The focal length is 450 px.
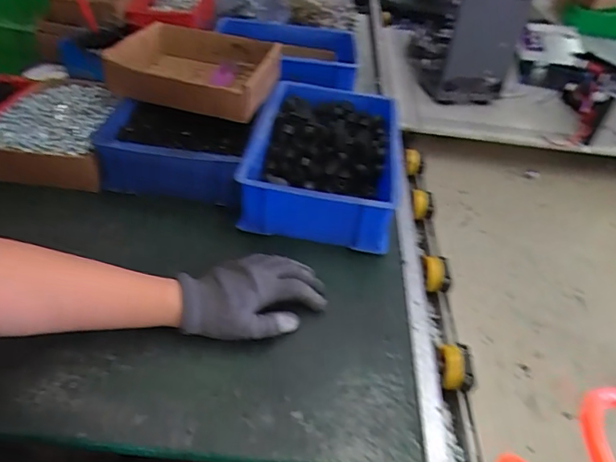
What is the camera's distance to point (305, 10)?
1.02 meters

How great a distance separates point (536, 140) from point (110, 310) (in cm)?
82.7

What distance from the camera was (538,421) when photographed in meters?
0.51

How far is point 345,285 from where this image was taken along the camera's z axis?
0.54m

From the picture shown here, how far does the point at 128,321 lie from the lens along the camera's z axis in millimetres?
425

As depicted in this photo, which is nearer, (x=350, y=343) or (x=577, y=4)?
(x=350, y=343)

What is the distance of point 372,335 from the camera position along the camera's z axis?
485 millimetres

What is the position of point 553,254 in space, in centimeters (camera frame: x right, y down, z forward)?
(42.2, 4.0, 75.3)

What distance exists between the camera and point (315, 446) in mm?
389

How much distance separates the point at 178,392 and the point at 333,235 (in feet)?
0.83

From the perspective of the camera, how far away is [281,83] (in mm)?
718

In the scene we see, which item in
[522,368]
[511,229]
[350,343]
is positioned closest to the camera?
[350,343]

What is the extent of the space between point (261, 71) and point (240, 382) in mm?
452

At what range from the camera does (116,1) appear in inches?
37.06

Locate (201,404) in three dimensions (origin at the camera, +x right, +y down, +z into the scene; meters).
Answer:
(-0.097, 0.158, 0.409)

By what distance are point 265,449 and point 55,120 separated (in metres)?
0.53

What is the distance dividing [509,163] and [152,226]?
701 mm

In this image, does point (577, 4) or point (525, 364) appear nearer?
point (525, 364)

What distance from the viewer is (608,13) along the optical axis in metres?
1.44

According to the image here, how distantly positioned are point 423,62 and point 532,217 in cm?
44.8

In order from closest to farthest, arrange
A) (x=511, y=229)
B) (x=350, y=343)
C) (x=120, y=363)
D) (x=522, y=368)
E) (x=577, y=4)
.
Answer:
(x=120, y=363)
(x=350, y=343)
(x=522, y=368)
(x=511, y=229)
(x=577, y=4)

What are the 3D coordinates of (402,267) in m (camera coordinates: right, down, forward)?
(0.121, 0.046, 0.564)

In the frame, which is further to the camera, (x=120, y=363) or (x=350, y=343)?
(x=350, y=343)
